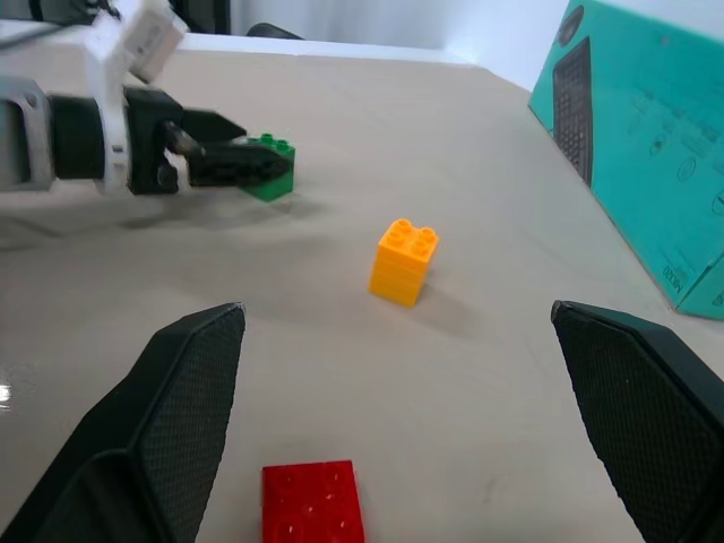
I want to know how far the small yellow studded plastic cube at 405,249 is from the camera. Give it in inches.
9.9in
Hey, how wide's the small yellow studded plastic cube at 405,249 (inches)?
1.1in
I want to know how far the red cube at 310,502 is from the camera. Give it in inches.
5.6in
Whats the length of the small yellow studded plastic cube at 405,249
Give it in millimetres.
45mm
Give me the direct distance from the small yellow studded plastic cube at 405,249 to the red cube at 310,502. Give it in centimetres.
14.7cm
